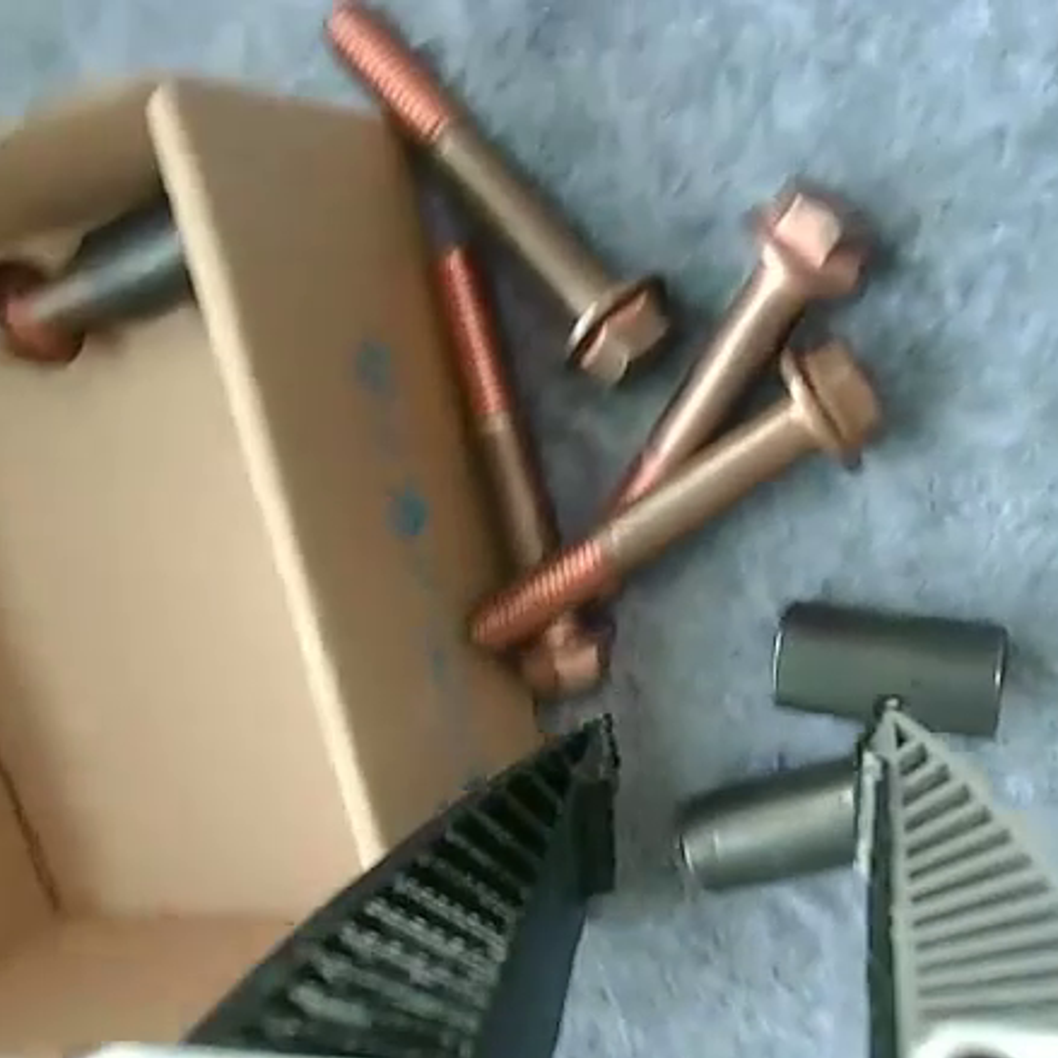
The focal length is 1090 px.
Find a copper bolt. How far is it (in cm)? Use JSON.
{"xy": [618, 314], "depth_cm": 16.5}
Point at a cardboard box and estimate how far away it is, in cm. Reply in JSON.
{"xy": [206, 555], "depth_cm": 22.0}
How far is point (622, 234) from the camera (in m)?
0.173
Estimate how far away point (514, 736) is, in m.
0.196
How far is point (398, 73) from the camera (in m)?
0.171
